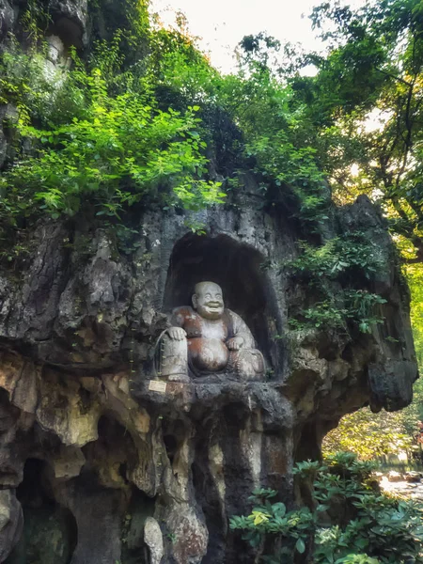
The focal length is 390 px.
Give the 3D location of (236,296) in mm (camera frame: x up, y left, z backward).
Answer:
(-316, -541, -8367)

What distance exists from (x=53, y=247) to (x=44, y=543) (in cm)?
461

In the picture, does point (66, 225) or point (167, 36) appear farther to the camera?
point (167, 36)

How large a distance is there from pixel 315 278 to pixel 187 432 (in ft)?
11.6

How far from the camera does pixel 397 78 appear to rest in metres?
8.74

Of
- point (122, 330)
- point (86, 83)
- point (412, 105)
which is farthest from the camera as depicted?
point (412, 105)

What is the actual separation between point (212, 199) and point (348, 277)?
313 cm

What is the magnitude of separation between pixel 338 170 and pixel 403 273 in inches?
155

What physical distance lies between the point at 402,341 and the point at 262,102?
6.26 metres

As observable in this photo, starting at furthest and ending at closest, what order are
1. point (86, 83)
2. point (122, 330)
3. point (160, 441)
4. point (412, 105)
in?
point (412, 105), point (86, 83), point (160, 441), point (122, 330)

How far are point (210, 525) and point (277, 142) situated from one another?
7419 millimetres

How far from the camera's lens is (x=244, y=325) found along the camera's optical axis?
7430 mm

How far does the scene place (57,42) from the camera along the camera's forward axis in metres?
8.41

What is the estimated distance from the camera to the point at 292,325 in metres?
6.99

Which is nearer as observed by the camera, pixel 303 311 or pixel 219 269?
pixel 303 311

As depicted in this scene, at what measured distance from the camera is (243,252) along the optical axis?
305 inches

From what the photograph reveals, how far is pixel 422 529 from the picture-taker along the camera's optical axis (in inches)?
163

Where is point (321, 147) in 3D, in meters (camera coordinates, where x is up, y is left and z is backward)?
(3.23, -2.65, -9.23)

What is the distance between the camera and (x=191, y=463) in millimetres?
6152

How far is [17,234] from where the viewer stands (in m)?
5.52

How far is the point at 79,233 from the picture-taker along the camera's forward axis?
558 cm

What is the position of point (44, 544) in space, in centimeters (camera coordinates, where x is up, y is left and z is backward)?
(-409, 260, -600)

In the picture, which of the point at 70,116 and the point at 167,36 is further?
the point at 167,36
